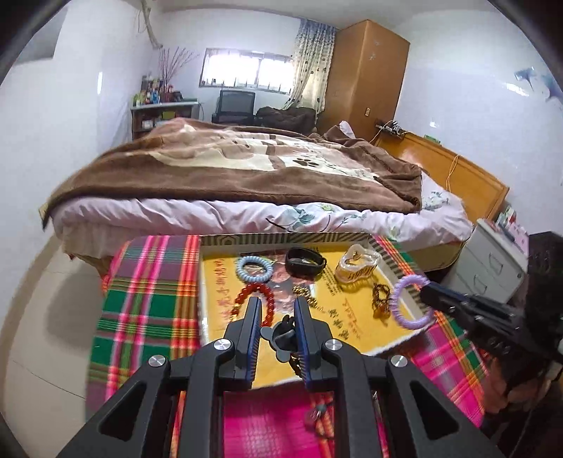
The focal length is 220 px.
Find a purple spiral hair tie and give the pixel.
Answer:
(410, 303)

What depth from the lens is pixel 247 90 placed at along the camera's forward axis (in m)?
2.091

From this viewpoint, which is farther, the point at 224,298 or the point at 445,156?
the point at 445,156

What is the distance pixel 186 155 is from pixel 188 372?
0.841 m

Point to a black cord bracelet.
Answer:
[283, 334]

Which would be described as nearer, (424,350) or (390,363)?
(390,363)

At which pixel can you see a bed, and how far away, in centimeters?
(246, 169), 79.0 centimeters

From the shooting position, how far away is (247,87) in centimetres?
209.3

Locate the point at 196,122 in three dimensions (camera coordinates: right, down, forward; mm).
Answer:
(-651, -977, 1412)

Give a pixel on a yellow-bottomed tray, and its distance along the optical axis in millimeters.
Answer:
(282,239), 362 millimeters

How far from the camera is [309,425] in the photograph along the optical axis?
160mm

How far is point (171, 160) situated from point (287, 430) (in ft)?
2.704

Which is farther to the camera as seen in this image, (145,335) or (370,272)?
(370,272)

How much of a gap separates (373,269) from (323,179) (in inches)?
25.22

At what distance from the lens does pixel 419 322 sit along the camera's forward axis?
0.156 metres

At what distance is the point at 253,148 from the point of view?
1002 mm

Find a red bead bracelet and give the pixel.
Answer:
(259, 296)

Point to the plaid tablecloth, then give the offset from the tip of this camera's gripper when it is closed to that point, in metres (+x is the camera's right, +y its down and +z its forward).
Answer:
(148,303), offset (-0.171, 0.039, 0.109)

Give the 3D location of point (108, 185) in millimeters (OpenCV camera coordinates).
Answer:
(-476, -170, 449)

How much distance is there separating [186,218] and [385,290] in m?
0.473

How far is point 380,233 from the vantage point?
65.8 centimetres

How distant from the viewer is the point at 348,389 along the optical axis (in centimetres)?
5.4

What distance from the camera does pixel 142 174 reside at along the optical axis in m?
0.566
